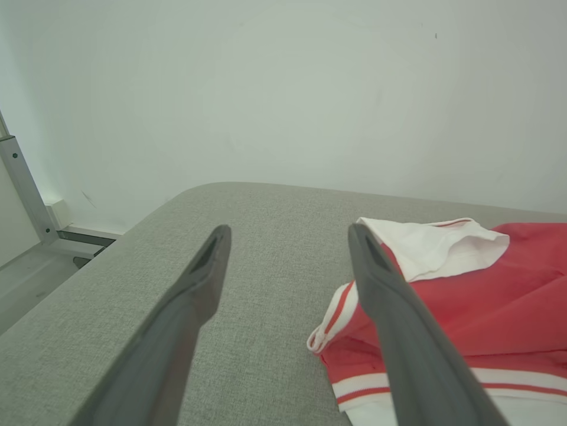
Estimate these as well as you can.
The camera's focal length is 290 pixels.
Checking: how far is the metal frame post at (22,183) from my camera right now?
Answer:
0.740 m
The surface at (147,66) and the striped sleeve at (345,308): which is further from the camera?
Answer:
The surface at (147,66)
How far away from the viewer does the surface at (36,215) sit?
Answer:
0.779 m
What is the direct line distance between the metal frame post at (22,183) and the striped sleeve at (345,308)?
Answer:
0.929 m
